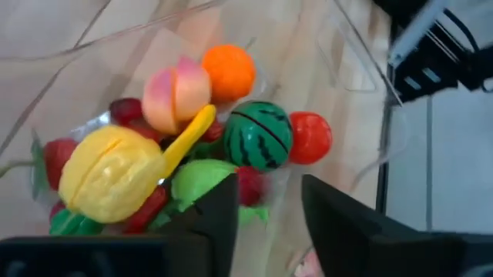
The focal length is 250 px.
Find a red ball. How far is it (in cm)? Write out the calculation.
Position in the image: (310, 137)
Edges: (310, 163), (311, 112)
Apparent size = sqrt((311 - 310)**2 + (163 - 112)**2) = 51 px
Actual size ~ 4.9 cm
Depth = focal length * actual size / apparent size = 250 * 4.9 / 51 = 24.0 cm
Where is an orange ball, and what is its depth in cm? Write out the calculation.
Position in the image: (229, 71)
Edges: (222, 45), (237, 99)
Apparent size = sqrt((237 - 222)**2 + (99 - 45)**2) = 56 px
Actual size ~ 4.9 cm
Depth = focal length * actual size / apparent size = 250 * 4.9 / 56 = 21.9 cm
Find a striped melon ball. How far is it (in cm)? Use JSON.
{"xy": [262, 137], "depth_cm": 18.7}
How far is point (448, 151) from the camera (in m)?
1.909
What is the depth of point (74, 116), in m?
0.186
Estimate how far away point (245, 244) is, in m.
0.228
